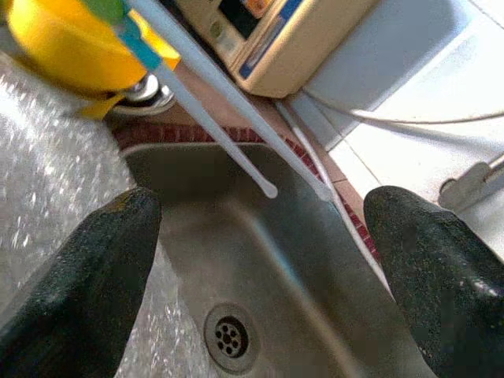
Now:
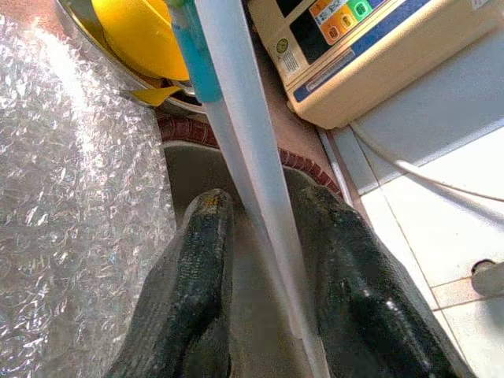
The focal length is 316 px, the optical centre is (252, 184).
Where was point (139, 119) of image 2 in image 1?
[92, 134]
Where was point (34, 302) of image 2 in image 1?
hidden
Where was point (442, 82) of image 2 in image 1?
[374, 26]
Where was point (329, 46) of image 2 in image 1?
[258, 19]
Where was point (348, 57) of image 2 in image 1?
[279, 25]
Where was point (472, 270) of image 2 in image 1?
[440, 192]
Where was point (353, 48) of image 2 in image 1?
[282, 15]
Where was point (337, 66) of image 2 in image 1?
[271, 36]
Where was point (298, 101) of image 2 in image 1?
[244, 78]
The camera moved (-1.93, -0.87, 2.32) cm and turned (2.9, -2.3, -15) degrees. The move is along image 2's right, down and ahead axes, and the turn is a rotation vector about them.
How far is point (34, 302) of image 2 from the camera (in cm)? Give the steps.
In image 1: hidden, so can't triangulate
Estimated depth ≈ 11.8 cm
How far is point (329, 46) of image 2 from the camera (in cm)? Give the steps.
In image 1: (258, 19)
Lens distortion: small
With the camera's turn undone = (258, 19) rotated by (-2.9, 2.3, 15) degrees = (310, 47)
Disparity in x = 310 − 329 = -19 px
Pixels from centre = 310 − 252 = 58 px
Depth = (focal length × move right − pixels from centre × move ahead) ÷ disparity = (316 × (-1.93) − 58 × 2.32) ÷ (-19) = (-609.88 − 134.56) ÷ (-19) = -744.44 ÷ (-19) = 39.2 cm
